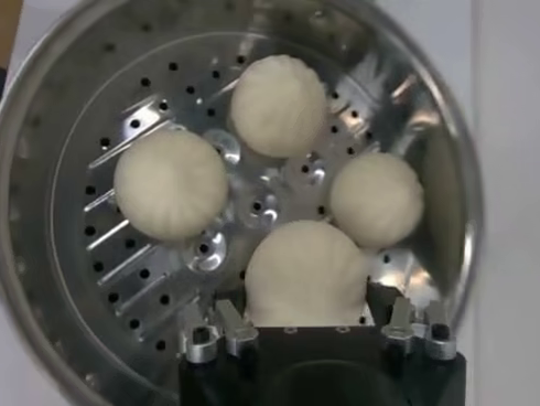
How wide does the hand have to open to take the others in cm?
~6.9 cm
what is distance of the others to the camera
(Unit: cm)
~24.9 cm
